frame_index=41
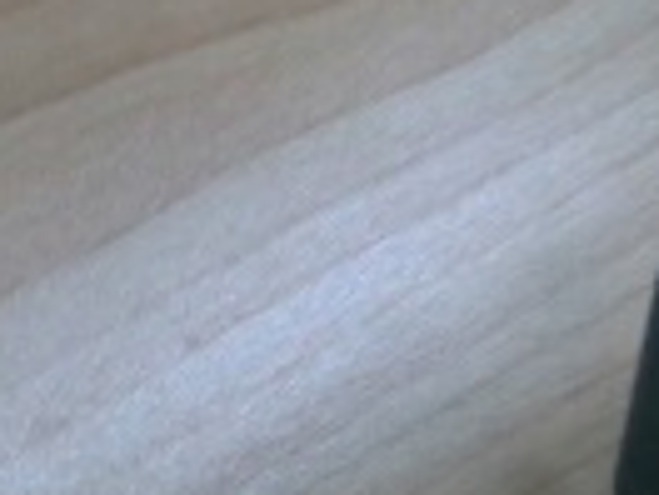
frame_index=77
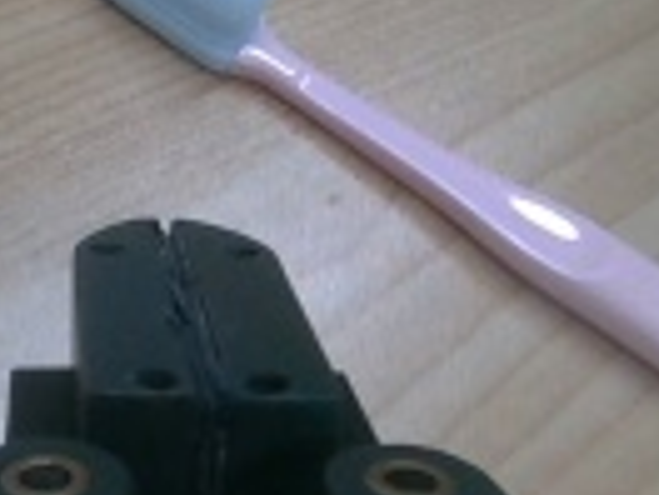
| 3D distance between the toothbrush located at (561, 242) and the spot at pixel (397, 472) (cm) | 9.0 |
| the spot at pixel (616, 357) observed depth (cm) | 16.0 |
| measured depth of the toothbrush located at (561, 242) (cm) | 16.3 |
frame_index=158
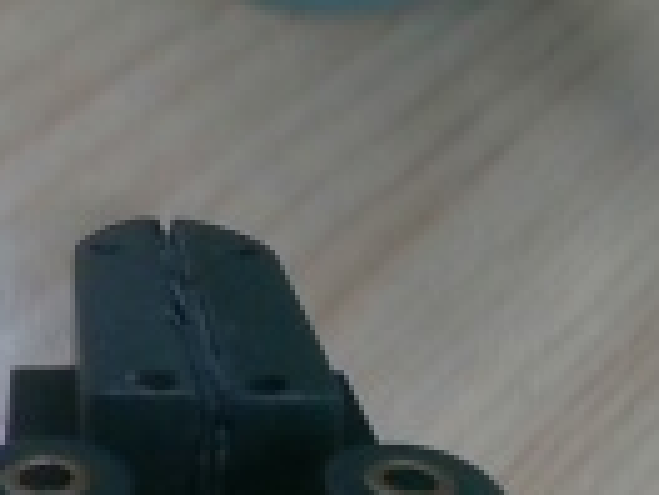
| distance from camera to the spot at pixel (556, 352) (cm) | 13.5 |
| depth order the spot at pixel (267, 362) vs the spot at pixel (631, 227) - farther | spot at pixel (631, 227) |
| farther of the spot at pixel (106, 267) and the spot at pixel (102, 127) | spot at pixel (102, 127) |
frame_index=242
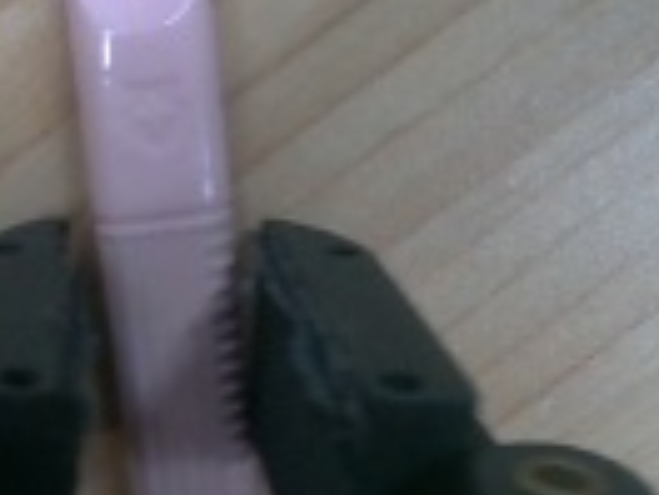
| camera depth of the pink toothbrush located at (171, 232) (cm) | 9.0 |
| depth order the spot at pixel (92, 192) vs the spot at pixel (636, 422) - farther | spot at pixel (636, 422) |
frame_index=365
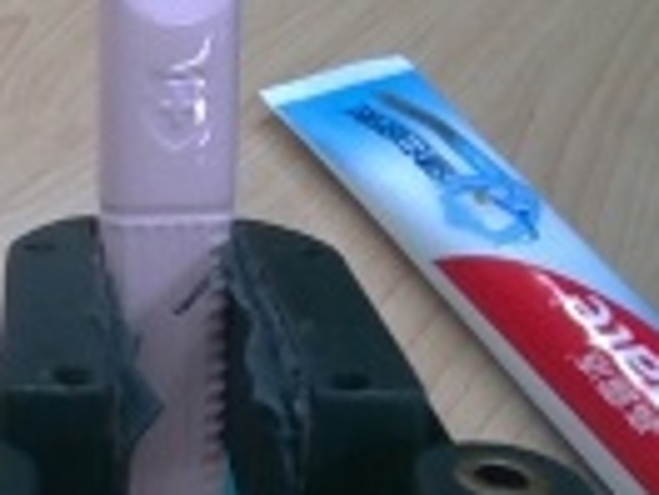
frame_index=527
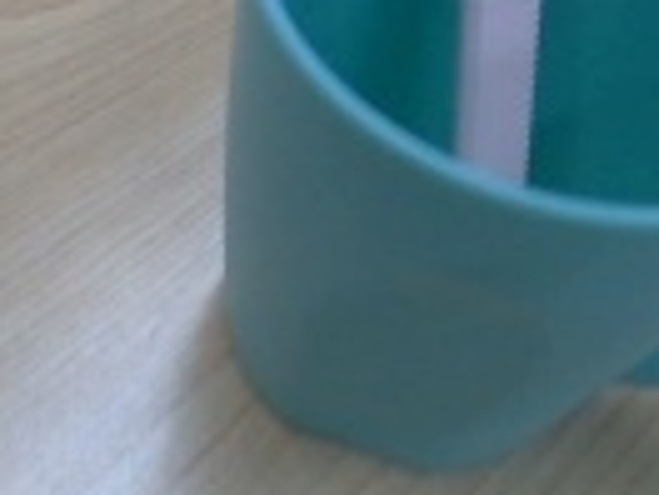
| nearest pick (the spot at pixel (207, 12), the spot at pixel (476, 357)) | spot at pixel (476, 357) |
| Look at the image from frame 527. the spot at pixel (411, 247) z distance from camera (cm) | 14.6 |
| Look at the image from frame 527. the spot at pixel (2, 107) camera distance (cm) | 24.8 |
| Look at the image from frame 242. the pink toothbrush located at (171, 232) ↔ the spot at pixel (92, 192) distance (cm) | 0.8 |
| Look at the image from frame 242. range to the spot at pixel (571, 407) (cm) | 12.3 |
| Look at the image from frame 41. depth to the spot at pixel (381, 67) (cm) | 13.0 |
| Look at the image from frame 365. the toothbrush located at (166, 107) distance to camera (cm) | 9.8 |
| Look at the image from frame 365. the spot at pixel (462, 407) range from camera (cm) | 30.3 |
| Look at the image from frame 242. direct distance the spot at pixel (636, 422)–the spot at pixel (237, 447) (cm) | 5.0 |
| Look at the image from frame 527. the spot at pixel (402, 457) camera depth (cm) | 21.3 |
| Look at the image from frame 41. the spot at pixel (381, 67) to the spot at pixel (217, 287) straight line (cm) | 3.4 |
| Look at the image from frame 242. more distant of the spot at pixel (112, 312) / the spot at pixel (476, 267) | spot at pixel (476, 267) |
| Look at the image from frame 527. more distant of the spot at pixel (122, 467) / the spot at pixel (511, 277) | spot at pixel (122, 467) |
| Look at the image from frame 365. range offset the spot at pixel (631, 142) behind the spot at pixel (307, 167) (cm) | 5.2 |
